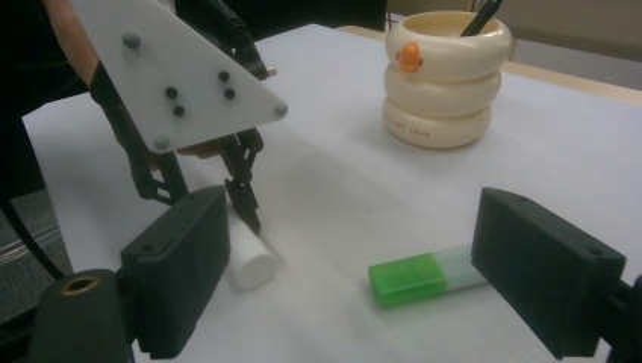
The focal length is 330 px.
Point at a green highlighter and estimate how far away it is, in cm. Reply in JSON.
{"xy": [424, 276], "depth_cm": 18.8}
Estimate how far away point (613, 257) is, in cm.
6.4
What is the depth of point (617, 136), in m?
0.304
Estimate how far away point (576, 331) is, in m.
0.069
